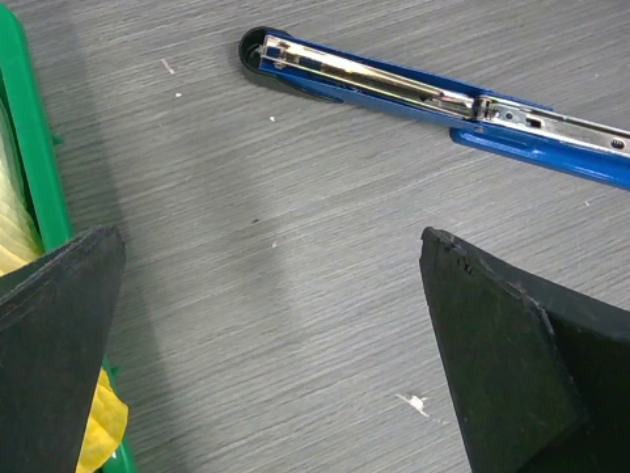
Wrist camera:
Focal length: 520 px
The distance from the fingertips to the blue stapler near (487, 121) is 19.3 centimeters.
